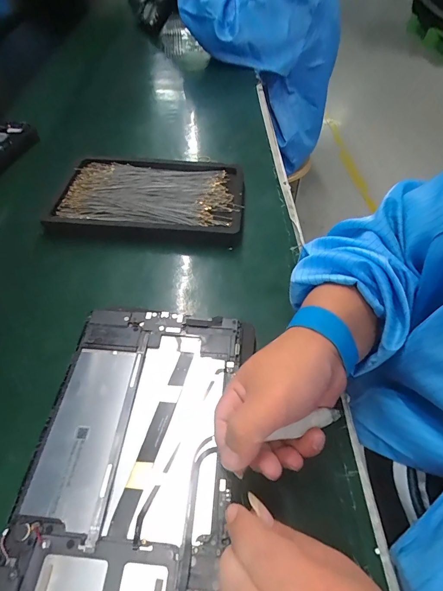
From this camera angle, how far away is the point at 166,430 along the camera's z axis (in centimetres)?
27.5

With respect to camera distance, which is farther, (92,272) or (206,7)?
(206,7)

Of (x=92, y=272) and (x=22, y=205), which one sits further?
(x=22, y=205)

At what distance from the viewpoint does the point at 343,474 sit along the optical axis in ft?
0.88

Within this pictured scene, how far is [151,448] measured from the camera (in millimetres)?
266

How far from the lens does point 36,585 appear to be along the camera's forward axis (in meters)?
0.21

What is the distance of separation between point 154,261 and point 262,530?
31.0 centimetres

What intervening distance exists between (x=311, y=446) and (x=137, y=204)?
1.136 ft

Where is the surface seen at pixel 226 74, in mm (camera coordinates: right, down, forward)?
(10, -508, 796)

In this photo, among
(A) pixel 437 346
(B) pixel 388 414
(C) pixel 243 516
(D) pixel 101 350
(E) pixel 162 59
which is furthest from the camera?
(E) pixel 162 59

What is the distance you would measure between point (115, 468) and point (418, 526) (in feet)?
0.66

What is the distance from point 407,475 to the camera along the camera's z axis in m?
0.24

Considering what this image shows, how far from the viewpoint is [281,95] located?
91.2cm

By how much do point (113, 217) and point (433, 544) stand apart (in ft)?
1.39

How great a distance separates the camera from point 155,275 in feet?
1.38

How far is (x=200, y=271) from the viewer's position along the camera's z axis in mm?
411

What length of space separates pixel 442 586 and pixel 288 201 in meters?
0.42

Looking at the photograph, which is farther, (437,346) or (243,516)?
(437,346)

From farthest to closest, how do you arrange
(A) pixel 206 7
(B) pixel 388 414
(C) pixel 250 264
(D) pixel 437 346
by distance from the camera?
(A) pixel 206 7, (C) pixel 250 264, (B) pixel 388 414, (D) pixel 437 346

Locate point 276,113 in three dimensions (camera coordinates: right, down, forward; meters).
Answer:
(0.147, -0.486, 0.925)

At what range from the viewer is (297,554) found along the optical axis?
0.548 ft

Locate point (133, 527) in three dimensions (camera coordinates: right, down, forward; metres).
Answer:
(-0.059, 0.155, 0.231)

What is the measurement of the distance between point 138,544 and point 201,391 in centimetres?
11.3
